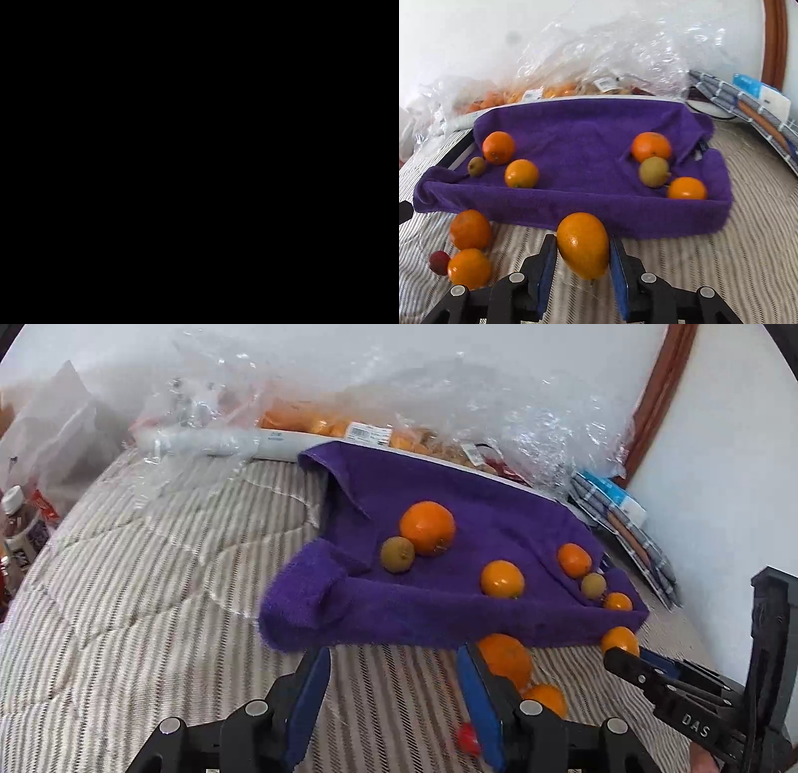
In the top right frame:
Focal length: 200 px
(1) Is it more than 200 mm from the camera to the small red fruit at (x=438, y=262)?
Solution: No
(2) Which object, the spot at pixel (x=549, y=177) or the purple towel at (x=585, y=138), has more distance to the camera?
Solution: The purple towel at (x=585, y=138)
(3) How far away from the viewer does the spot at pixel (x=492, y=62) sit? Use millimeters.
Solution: 425 mm
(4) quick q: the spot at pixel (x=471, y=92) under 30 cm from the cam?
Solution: No
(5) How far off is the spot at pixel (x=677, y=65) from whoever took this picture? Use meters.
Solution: 0.300 m
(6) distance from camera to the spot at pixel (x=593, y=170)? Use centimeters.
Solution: 21.3 cm
